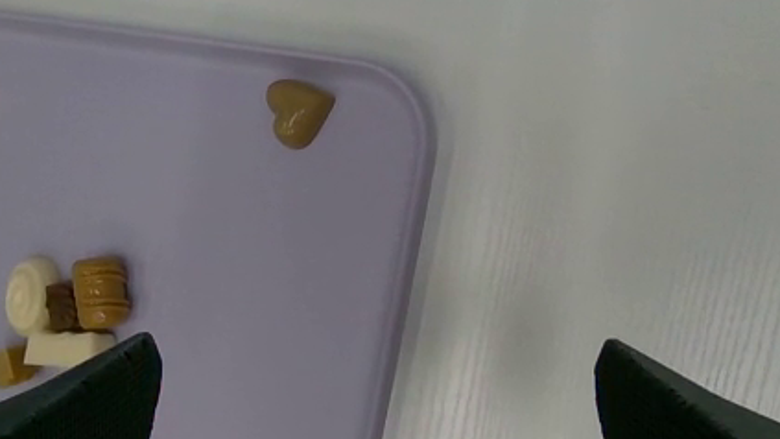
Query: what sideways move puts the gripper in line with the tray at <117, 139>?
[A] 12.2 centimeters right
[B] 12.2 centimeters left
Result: B
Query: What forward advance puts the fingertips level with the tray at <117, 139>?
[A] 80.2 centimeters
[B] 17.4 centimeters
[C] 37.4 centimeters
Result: B
